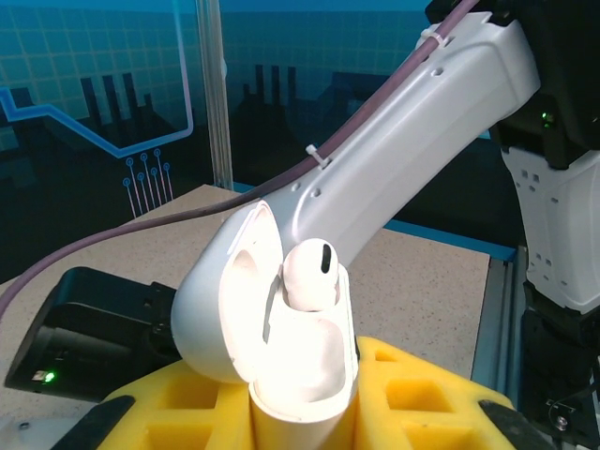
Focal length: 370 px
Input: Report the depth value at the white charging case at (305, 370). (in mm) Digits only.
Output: 73
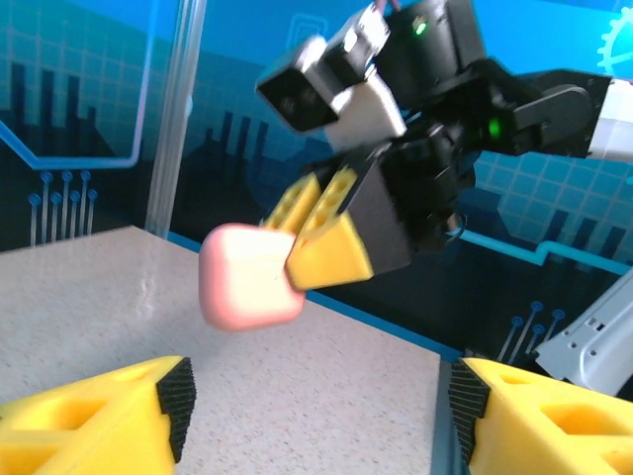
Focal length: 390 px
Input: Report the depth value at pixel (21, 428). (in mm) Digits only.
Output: 61
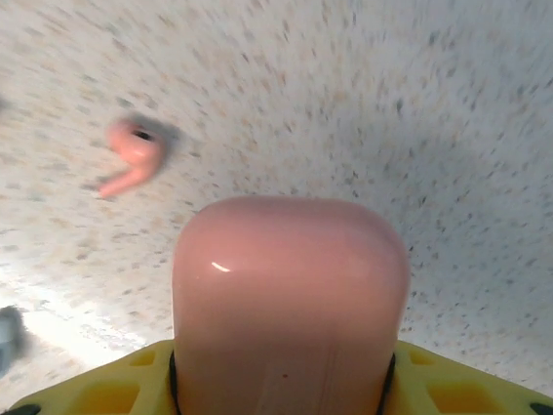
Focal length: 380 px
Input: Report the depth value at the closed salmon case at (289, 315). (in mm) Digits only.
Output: 66
